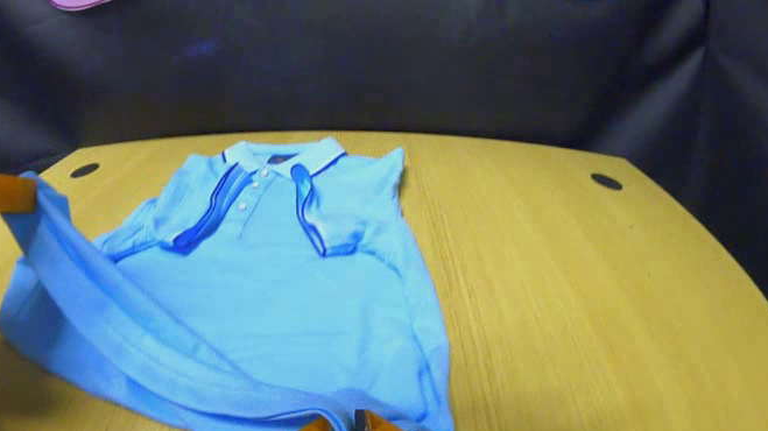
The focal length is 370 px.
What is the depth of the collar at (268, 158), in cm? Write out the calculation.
True span ≈ 14.9 cm
Edge pixels: (225, 161), (344, 154)
Span in the image = sqrt((344 - 225)^2 + (161 - 154)^2) = 119 px
Distance from the camera = focal length * true span / span in the image = 370 * 14.9 / 119 = 46.3 cm
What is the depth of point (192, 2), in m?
0.403
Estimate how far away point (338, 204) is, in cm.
35.1
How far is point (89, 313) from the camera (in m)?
0.184
